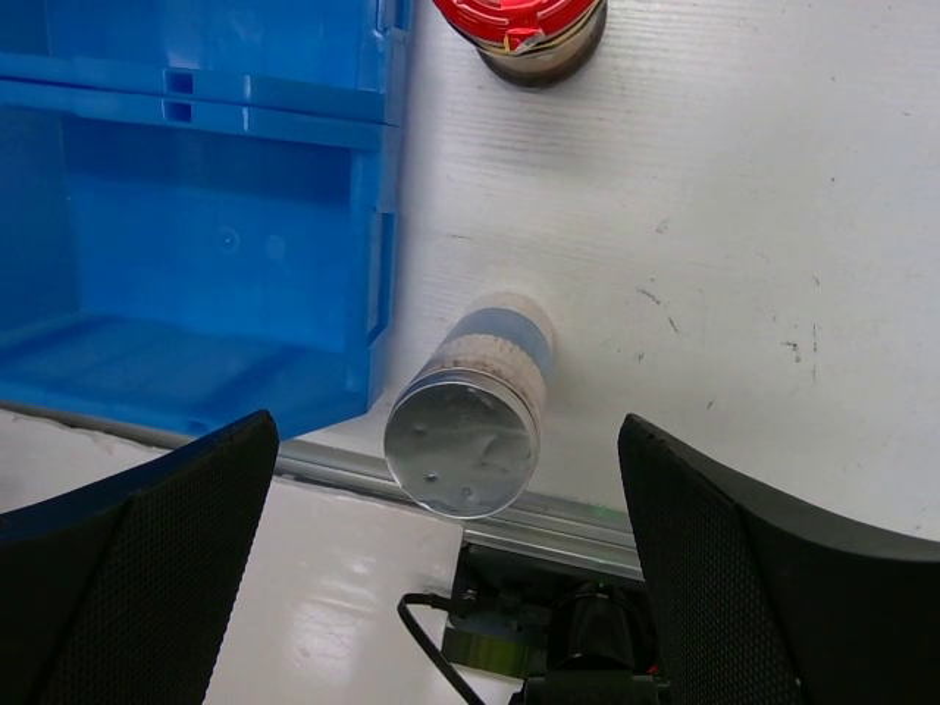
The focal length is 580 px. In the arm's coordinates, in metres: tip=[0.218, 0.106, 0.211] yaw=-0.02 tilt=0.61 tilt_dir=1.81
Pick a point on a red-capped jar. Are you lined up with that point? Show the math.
Red-capped jar: pixel (533, 43)
Where the gripper would land if it went straight down: (512, 305)
Error right in the picture ≈ 0.013 m
Error up in the picture ≈ 0.102 m
Picture right, in the arm's axes = (cos(yaw), sin(yaw)) = (cos(-0.02), sin(-0.02)) = (1.000, -0.020)
Picture up, in the arm's axes = (-sin(yaw), cos(yaw)) = (0.020, 1.000)
Move = error right × picture right + error up × picture up = 0.013 × (1.000, -0.020) + 0.102 × (0.020, 1.000) = (0.015, 0.102) m
New position = tip + move = (0.218, 0.106) + (0.015, 0.102) = (0.233, 0.208) m
Length of the move = √(0.015² + 0.102²) = 0.103 m
Lined up (within 0.02 m)? 0.103 ≥ 0.02, so no
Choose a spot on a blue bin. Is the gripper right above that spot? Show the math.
Blue bin: pixel (197, 250)
Where the gripper would land if it went straight down: (512, 305)
Error right in the picture ≈ -0.206 m
Error up in the picture ≈ 0.019 m
Picture right, in the arm's axes = (cos(yaw), sin(yaw)) = (cos(-0.02), sin(-0.02)) = (1.000, -0.020)
Picture up, in the arm's axes = (-sin(yaw), cos(yaw)) = (0.020, 1.000)
Move = error right × picture right + error up × picture up = -0.206 × (1.000, -0.020) + 0.019 × (0.020, 1.000) = (-0.206, 0.023) m
New position = tip + move = (0.218, 0.106) + (-0.206, 0.023) = (0.012, 0.129) m
Length of the move = √((-0.206)² + 0.023²) = 0.207 m
Lined up (within 0.02 m)? 0.207 ≥ 0.02, so no
